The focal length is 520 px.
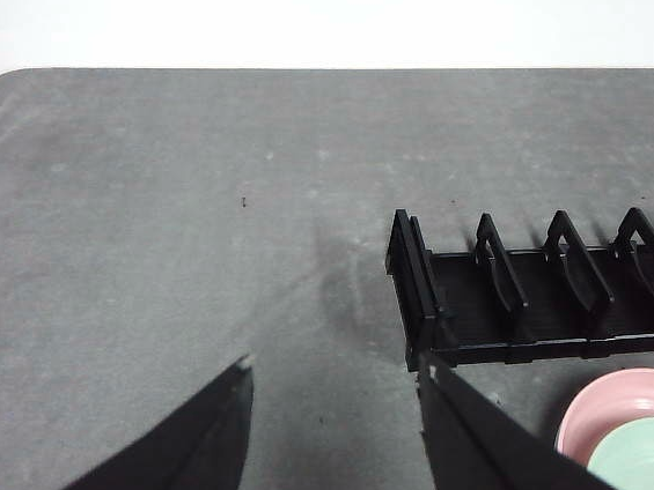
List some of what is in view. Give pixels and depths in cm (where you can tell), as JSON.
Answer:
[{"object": "pink plate", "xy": [607, 401], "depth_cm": 41.0}, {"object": "rack", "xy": [537, 304]}]

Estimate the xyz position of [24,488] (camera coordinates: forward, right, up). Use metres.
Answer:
(0.372, -0.211, -0.171)

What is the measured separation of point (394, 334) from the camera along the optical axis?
0.47m

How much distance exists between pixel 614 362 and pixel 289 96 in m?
0.50

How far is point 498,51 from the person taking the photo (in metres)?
0.77

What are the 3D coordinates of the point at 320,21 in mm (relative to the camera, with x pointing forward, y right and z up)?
(726, -9, 308)

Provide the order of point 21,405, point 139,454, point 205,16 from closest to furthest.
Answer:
point 139,454
point 21,405
point 205,16

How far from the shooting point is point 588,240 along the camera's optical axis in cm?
55.3

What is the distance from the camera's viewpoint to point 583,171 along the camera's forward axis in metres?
0.63

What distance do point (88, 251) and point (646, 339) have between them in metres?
0.52

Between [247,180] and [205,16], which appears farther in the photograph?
[205,16]

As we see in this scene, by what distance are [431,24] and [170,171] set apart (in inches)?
16.43

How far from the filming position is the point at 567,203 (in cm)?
59.2

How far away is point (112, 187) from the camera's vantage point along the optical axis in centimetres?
58.4

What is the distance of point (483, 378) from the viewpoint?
1.450ft

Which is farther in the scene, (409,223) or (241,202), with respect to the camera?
(241,202)

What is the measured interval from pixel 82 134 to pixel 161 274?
0.835 feet

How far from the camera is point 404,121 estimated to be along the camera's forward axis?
0.69 metres
